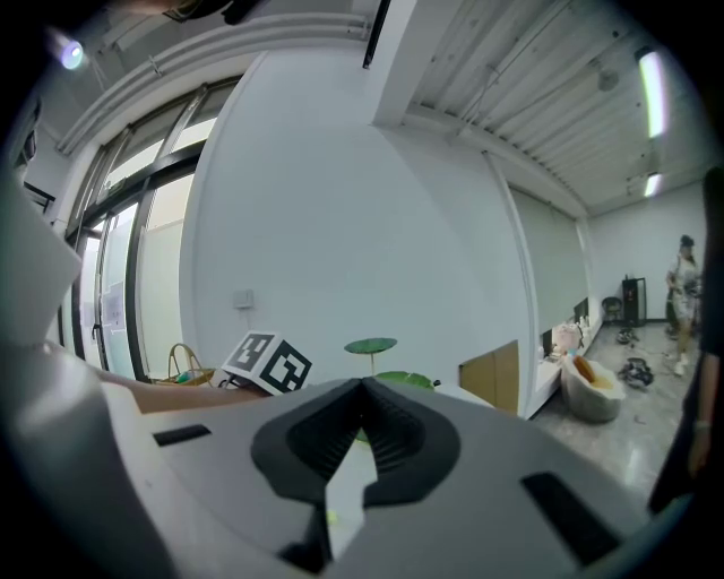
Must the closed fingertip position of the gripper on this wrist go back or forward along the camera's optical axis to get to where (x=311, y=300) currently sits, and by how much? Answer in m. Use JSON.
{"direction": "forward", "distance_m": 0.650}

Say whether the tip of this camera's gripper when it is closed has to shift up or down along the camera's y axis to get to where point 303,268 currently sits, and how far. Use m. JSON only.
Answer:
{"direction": "up", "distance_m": 0.163}

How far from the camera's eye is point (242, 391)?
0.461 feet

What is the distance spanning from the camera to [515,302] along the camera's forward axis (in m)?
1.05

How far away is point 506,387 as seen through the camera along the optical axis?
3.069 ft

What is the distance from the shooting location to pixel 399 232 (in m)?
0.88

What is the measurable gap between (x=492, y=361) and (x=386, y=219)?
3.672 ft

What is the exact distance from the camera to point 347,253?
81.1 centimetres

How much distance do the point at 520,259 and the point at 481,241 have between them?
50.8 cm

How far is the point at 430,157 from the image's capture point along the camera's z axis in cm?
100.3

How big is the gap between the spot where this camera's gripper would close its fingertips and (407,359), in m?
0.81

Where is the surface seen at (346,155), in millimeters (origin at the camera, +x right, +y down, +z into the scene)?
(-112, -822, 858)

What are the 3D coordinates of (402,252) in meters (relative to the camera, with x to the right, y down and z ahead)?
(0.194, -0.209, 0.873)

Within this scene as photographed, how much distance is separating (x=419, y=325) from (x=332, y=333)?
44.3 cm

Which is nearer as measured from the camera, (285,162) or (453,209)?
(285,162)

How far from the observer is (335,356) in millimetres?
754

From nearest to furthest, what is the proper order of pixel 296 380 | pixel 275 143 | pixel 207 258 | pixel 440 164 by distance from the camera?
pixel 296 380
pixel 207 258
pixel 275 143
pixel 440 164

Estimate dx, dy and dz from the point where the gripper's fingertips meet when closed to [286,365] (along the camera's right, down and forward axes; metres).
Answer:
(-0.082, 0.030, 0.067)

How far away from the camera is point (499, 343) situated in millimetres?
978

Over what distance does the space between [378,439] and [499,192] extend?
6.141 ft

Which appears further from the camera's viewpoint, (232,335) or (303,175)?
(303,175)

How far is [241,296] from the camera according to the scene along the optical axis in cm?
67.3

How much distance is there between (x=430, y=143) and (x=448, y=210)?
64.1 cm

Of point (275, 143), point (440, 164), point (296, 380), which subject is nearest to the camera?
point (296, 380)

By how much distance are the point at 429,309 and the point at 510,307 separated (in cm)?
74.6

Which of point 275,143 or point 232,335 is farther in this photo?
point 275,143

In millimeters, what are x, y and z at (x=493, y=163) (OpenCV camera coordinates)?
(1217, -1225, 1154)
